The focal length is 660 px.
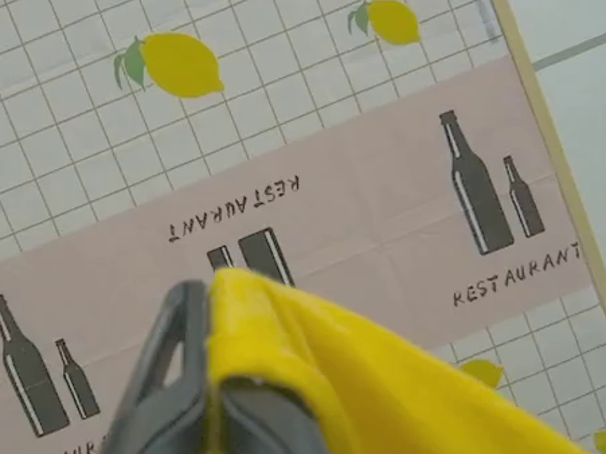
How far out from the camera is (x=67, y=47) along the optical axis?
737mm

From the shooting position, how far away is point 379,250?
0.816m

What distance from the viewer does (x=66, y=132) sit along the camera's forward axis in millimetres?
738

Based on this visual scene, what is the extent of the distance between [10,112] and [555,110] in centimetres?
77.8

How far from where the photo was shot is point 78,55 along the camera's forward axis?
29.11 inches

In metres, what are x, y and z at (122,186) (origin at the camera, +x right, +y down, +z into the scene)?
(-0.212, -0.050, 0.752)

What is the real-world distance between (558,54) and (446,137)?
33.4 cm

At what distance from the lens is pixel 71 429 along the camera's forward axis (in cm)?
74.4

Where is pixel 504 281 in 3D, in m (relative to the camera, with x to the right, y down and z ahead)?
(0.242, 0.067, 0.846)

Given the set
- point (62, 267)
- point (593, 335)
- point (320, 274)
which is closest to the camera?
point (62, 267)

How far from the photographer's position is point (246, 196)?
30.82 inches

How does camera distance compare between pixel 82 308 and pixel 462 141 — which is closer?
pixel 82 308

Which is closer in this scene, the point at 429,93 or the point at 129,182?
the point at 129,182

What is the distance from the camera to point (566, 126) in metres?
1.051

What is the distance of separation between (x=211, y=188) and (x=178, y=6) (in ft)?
0.712

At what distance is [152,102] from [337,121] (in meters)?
0.221

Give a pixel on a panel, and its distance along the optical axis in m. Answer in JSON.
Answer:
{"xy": [6, 130], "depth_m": 0.723}

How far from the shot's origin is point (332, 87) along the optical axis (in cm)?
80.1
